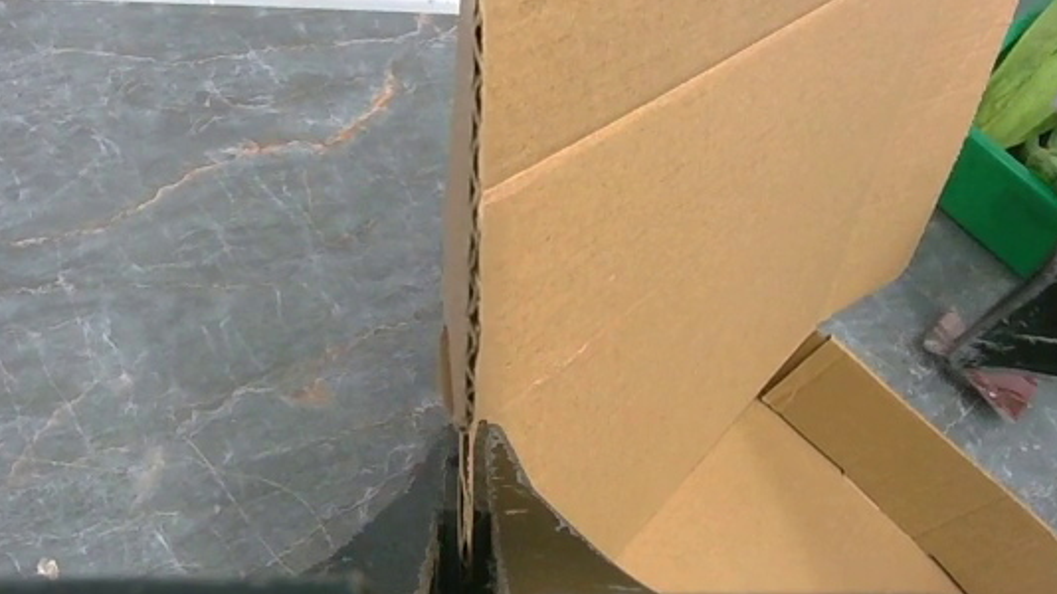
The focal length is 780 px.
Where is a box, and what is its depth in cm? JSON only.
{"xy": [1006, 206], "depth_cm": 51.0}
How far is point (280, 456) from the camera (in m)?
0.342
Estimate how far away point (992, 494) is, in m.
0.357
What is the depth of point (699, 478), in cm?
38.4
